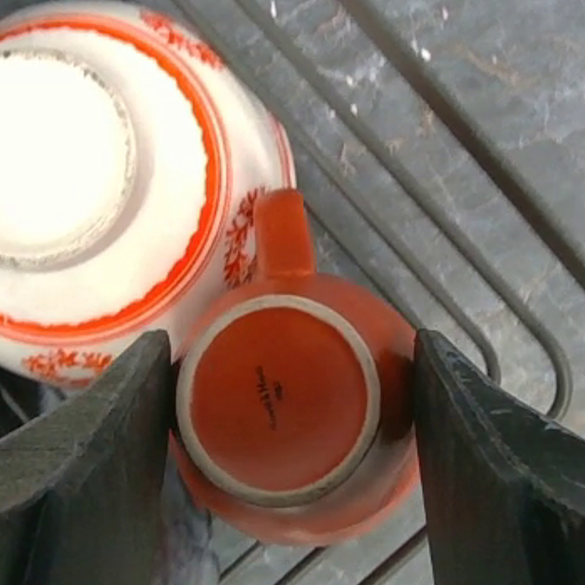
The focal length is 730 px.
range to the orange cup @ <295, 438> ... 124 millimeters.
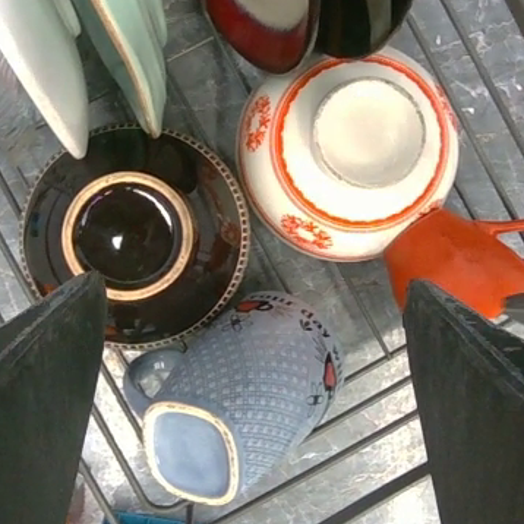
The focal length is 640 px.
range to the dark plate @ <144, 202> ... 262 millimeters.
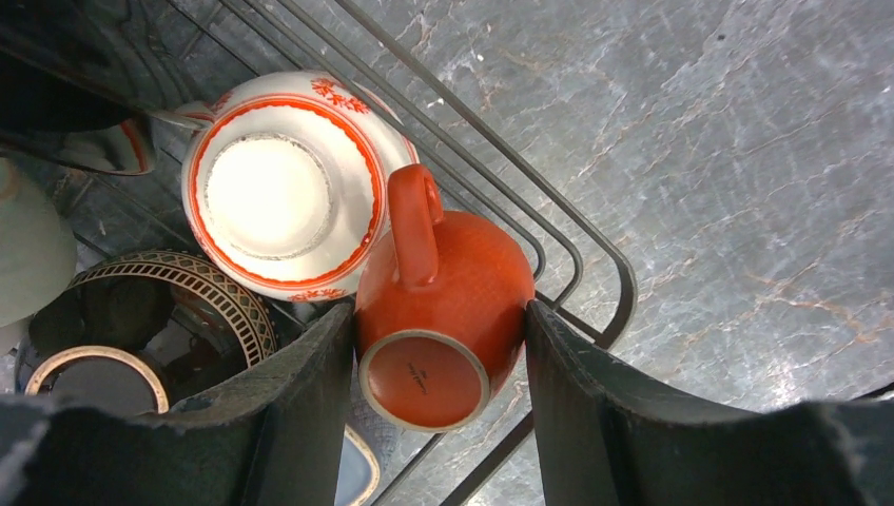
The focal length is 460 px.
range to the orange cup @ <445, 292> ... 128 millimeters.
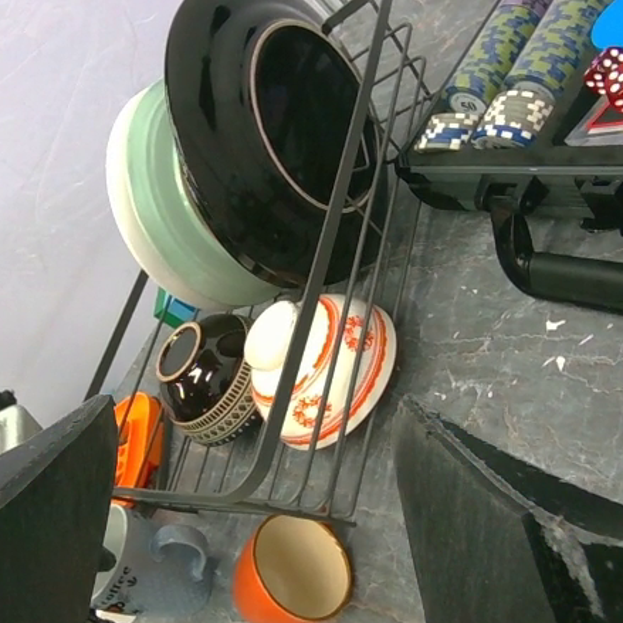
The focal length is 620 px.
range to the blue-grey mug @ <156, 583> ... 413 millimeters.
